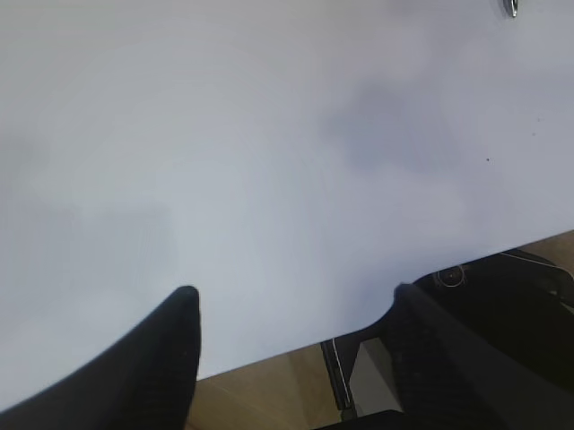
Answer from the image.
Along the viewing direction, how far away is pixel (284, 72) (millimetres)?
About 350 mm.
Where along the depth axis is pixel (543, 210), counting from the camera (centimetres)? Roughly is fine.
Approximately 34 cm.
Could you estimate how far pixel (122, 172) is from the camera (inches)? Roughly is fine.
14 in or so.
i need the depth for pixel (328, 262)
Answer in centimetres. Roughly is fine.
Around 34 cm.
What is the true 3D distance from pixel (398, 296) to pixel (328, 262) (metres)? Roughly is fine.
Around 0.23 m, point to point.
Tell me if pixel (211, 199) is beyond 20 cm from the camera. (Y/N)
Y
